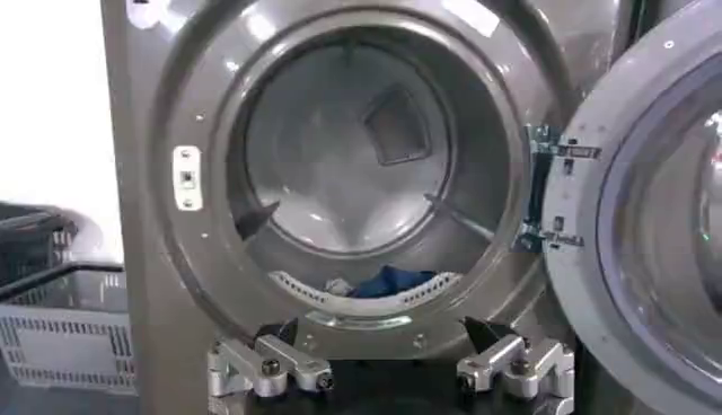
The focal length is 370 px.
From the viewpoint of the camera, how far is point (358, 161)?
3.17 inches

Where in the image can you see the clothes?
[389,281]

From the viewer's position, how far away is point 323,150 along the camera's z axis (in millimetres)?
80

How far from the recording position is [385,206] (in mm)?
82
